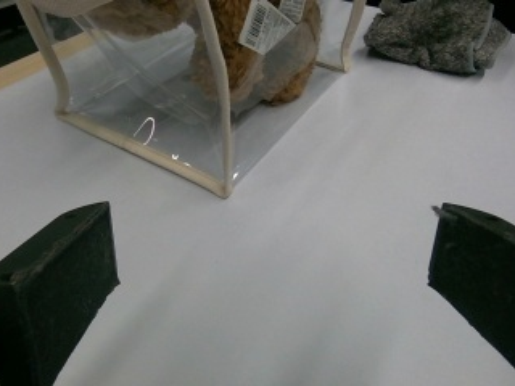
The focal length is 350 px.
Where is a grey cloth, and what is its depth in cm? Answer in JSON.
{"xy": [432, 31], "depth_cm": 40.2}
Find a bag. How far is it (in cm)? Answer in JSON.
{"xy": [142, 121], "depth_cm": 33.8}
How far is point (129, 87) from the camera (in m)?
0.38
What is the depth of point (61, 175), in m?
0.29
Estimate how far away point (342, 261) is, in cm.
23.5
